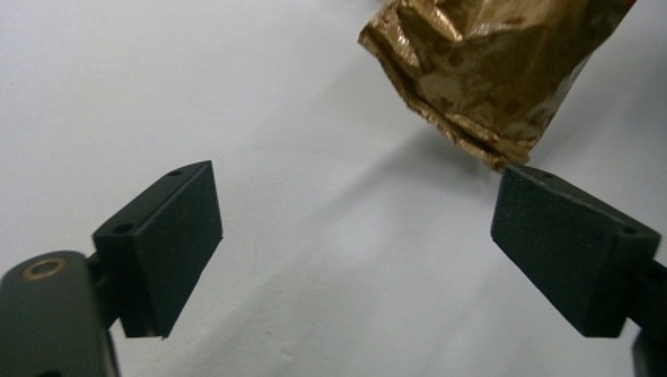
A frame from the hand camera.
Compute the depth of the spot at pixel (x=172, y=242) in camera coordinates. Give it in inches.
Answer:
Depth: 3.1 in.
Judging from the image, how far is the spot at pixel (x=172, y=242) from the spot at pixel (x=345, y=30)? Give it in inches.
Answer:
The distance is about 8.6 in.
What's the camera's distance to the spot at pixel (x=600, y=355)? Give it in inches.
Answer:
I'd estimate 4.8 in.
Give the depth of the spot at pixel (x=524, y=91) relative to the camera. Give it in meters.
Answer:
Depth: 0.133 m.
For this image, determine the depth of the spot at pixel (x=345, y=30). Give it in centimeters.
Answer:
It's roughly 24.8 cm from the lens.
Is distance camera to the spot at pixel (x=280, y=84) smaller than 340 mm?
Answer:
yes
